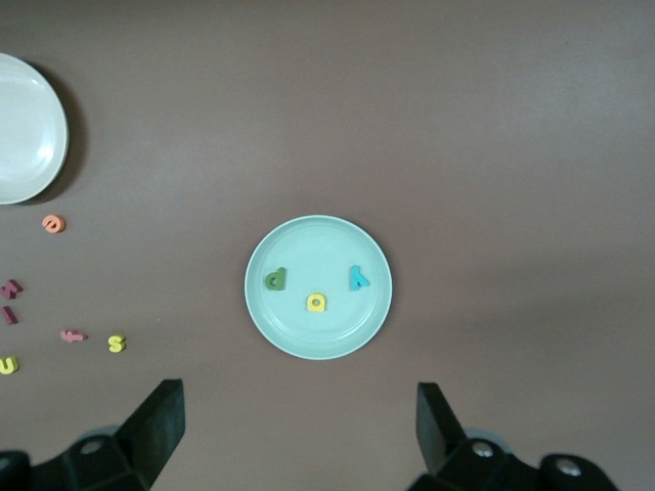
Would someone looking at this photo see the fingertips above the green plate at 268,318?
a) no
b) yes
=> a)
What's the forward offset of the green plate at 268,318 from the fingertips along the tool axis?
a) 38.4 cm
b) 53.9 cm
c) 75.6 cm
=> a)
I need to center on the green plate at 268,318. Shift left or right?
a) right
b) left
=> b)
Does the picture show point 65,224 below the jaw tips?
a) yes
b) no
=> b)
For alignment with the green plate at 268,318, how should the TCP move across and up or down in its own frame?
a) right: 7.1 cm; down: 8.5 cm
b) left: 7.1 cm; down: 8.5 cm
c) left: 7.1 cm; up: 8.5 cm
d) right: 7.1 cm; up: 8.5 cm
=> b)
